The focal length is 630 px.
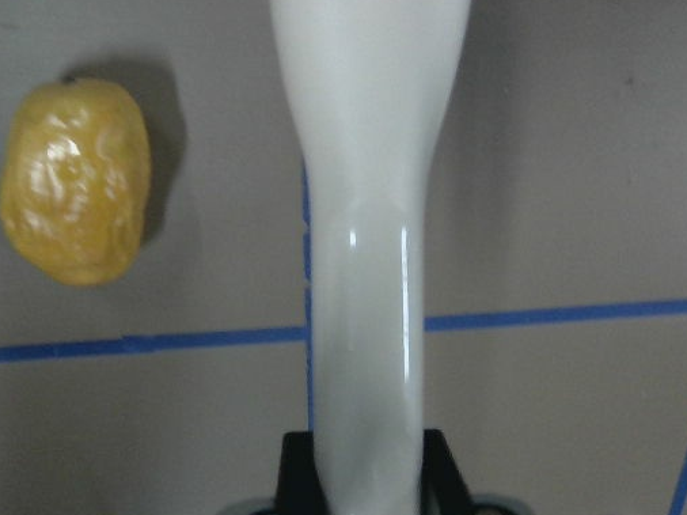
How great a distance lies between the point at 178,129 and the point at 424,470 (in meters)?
0.20

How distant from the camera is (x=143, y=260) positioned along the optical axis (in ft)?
1.03

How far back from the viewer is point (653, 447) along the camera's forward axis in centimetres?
41.2

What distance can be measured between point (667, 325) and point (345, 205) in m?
0.32

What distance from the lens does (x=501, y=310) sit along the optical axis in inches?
13.85

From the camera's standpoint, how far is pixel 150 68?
0.896 ft

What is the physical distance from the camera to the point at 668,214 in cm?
33.8

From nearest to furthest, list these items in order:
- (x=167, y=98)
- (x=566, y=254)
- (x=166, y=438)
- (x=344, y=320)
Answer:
(x=344, y=320) < (x=167, y=98) < (x=566, y=254) < (x=166, y=438)

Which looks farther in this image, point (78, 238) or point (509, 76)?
point (509, 76)

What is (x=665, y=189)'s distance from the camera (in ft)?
1.09

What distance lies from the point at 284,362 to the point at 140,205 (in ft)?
0.42

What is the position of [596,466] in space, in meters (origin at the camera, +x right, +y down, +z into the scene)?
(0.163, 0.134, 0.413)

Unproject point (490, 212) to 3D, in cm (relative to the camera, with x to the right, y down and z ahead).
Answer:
(7.6, -2.3, 32.5)

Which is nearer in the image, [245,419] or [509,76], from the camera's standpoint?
[509,76]

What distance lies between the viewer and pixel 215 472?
1.241 feet

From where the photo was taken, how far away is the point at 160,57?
272 mm

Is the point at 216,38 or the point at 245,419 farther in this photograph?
the point at 245,419

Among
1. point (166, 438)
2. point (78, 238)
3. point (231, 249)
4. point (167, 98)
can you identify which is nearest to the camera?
point (78, 238)

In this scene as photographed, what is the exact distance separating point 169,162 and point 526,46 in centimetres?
17.5

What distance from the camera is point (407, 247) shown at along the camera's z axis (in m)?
0.12

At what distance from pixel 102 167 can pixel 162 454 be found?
19.3 centimetres

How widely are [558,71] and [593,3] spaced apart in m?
0.03

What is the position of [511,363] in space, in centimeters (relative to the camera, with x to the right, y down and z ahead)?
(9.7, 6.1, 36.9)
